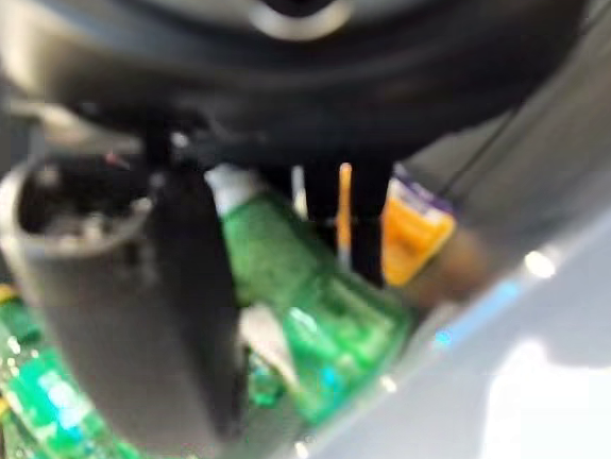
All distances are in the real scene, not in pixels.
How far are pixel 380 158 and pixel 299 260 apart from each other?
43 millimetres

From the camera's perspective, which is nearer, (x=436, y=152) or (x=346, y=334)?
(x=346, y=334)

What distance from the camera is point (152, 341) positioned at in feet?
0.19

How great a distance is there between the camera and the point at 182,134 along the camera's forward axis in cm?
5.8

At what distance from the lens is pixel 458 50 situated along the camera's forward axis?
0.05 meters

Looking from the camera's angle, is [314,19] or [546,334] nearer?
[314,19]

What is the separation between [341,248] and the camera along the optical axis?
5.19 inches

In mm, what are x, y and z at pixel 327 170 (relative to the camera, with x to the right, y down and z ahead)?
(8, -20, 111)

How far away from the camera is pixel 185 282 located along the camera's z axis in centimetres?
5.8

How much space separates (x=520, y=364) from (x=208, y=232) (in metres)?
0.10

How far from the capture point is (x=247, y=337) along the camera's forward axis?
8.8cm

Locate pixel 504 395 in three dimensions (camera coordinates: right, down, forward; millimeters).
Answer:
(59, 49, 92)

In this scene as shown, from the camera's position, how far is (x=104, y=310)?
5.3 centimetres

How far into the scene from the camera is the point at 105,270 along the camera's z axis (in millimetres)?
49

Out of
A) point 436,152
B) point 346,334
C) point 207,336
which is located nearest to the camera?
point 207,336

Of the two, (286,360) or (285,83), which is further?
(286,360)

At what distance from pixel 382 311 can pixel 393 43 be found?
7.0 centimetres

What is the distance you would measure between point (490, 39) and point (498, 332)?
10.9 centimetres

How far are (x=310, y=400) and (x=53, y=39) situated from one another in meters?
0.09

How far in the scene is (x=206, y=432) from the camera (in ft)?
0.25

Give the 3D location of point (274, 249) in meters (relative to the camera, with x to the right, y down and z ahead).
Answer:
(-0.009, 0.006, 0.098)

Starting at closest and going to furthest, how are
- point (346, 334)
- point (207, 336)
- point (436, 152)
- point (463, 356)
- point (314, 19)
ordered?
point (314, 19)
point (207, 336)
point (346, 334)
point (463, 356)
point (436, 152)
